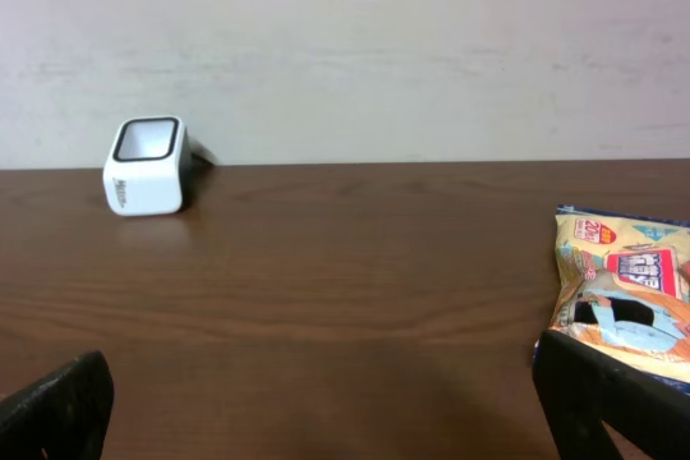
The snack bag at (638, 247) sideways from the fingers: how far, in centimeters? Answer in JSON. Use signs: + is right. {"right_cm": 27.8}
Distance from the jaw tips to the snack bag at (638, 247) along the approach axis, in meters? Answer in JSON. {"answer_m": 0.244}
